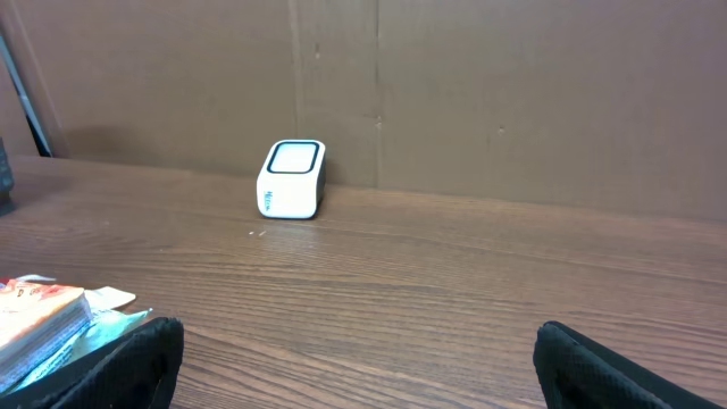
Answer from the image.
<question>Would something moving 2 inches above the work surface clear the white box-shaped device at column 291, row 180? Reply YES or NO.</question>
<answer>NO</answer>
